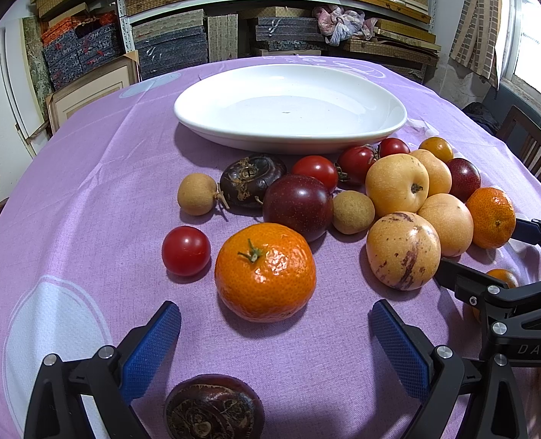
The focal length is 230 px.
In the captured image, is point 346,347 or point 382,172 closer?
point 346,347

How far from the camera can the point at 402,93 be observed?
14.71 inches

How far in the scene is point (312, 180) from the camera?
0.125 m

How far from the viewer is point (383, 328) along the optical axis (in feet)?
0.294

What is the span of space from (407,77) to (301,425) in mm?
1770

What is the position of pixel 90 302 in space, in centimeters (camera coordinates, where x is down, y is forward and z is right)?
(5.1, 11.3, -11.9)

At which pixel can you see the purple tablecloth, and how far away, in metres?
(85,190), 0.189 metres

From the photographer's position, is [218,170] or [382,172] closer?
[382,172]

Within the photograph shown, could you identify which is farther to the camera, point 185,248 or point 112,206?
point 112,206

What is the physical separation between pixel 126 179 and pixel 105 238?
69mm

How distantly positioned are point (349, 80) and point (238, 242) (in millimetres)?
315

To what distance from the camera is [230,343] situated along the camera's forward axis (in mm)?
102

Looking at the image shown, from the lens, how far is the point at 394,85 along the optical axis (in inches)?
16.15

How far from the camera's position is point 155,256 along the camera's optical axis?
136 mm

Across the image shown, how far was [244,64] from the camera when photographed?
1.571 ft

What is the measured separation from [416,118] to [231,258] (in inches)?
13.76

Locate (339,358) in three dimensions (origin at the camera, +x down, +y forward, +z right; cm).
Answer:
(6.7, 9.5, 3.3)

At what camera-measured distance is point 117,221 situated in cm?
15.8
